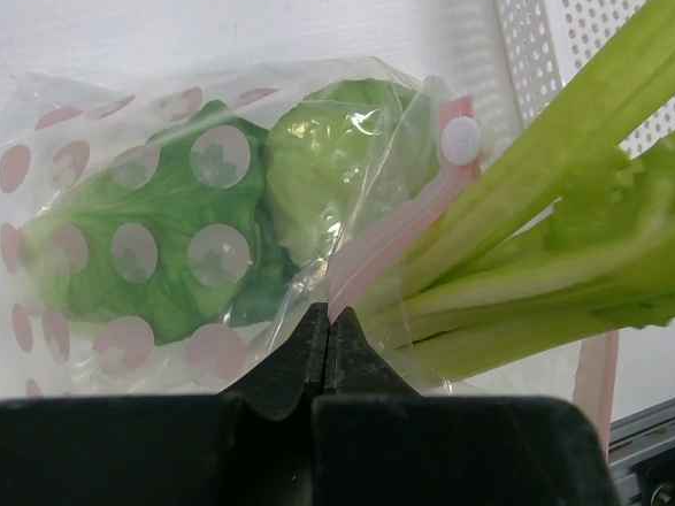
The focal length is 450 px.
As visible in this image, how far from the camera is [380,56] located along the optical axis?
323 millimetres

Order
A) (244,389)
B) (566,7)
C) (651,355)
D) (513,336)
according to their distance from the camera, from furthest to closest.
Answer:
(651,355), (566,7), (513,336), (244,389)

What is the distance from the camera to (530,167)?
122 mm

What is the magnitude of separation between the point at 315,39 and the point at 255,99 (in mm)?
62

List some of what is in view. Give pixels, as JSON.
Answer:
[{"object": "pink zip strip", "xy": [376, 240]}]

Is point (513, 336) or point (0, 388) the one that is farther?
point (0, 388)

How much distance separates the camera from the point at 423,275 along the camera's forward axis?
148mm

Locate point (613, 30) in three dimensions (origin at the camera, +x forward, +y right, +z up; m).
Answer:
(0.353, 0.220, 0.177)

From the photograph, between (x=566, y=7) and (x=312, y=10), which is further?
(x=566, y=7)

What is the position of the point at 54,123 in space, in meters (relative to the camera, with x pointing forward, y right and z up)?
(0.282, -0.174, 0.080)

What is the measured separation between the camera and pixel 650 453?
0.388 m

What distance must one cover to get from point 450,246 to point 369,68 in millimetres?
218

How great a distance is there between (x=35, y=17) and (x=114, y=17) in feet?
0.147

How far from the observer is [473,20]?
0.335m

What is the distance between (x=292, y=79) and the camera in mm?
309

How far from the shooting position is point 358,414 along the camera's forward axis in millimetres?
33

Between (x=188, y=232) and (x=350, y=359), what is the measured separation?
13.2cm

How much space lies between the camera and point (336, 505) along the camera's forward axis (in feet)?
0.096
